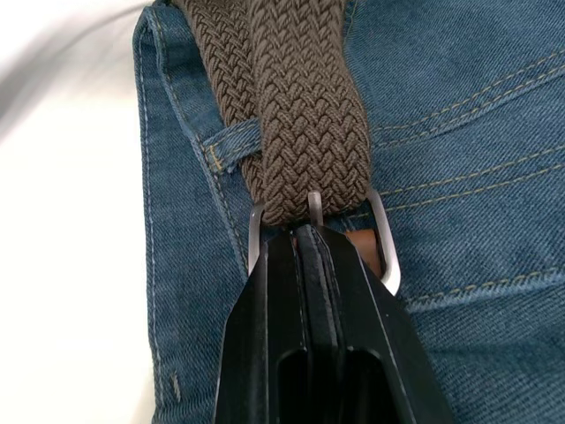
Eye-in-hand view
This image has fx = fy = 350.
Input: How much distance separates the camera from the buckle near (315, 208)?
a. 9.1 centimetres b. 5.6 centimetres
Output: a.
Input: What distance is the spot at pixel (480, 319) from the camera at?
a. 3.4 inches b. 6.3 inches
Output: a.
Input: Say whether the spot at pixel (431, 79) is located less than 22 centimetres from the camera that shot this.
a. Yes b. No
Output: a.
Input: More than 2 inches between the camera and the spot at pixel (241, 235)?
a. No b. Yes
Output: b.
